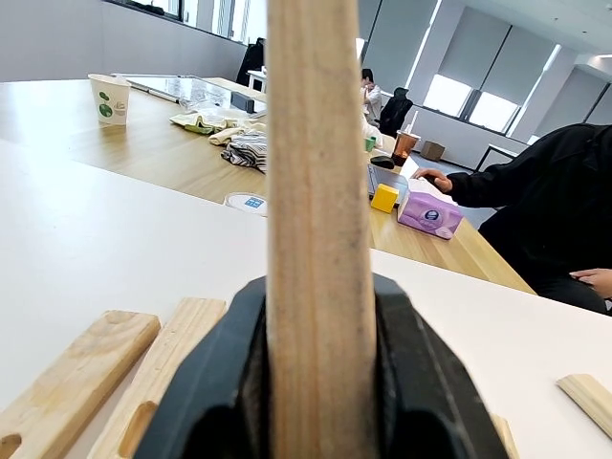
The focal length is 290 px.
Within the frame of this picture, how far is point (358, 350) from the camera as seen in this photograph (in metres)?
0.061

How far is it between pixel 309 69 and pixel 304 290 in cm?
5.0

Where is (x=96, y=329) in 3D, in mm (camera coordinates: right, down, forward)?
(-136, 48, 180)

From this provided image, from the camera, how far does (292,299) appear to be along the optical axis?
6.2cm

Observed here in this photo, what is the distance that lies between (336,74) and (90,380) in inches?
7.42

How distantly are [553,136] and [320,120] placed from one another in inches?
42.40

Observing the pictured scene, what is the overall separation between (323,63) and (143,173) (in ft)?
1.338

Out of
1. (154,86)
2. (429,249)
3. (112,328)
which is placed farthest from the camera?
(154,86)

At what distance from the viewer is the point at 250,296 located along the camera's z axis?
73mm

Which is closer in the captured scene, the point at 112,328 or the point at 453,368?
the point at 453,368

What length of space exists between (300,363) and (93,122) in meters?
0.593

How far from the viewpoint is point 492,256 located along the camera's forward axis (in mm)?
547

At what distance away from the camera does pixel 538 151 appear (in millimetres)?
842

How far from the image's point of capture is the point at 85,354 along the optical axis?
166mm

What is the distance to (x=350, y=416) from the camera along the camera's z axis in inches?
2.38

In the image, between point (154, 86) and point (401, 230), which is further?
point (154, 86)

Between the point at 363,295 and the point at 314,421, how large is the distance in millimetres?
28

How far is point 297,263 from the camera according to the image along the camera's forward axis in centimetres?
6.2

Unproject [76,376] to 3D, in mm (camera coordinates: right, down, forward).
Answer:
(-128, 67, 155)

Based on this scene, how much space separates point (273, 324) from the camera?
63mm

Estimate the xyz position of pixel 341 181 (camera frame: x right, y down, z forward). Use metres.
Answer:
(0.006, -0.016, 0.064)

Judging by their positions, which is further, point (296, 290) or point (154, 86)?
point (154, 86)

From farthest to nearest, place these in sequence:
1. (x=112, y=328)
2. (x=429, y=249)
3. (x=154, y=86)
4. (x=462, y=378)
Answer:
(x=154, y=86) → (x=429, y=249) → (x=112, y=328) → (x=462, y=378)
